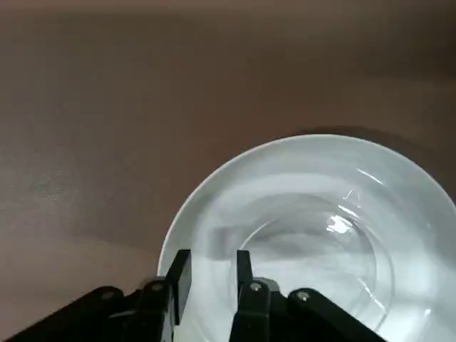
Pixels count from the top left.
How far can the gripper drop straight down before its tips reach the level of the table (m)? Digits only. 0.023
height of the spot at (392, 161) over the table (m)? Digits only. 0.015
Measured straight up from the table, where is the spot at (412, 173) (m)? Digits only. 0.015
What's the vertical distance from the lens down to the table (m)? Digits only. 0.170
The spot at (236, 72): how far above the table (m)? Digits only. 0.000
